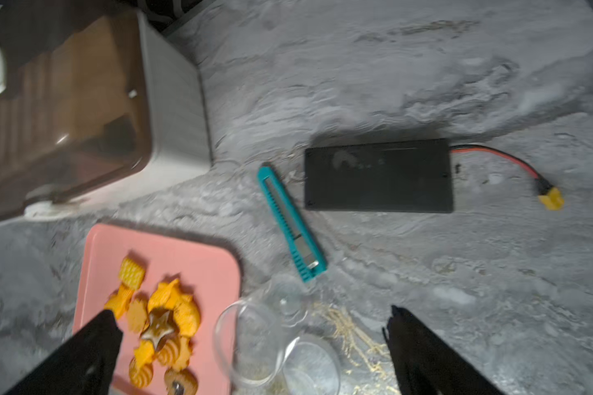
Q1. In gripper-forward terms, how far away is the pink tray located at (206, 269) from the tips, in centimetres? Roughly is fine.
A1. 23 centimetres ahead.

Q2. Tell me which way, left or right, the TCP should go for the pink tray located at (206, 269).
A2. It's left for the pink tray located at (206, 269).

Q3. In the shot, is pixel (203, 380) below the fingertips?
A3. Yes.

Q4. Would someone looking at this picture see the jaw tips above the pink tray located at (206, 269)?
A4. No.

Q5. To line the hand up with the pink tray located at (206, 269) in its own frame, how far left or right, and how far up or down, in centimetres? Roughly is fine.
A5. It's 7 centimetres left and 20 centimetres down in the gripper's frame.

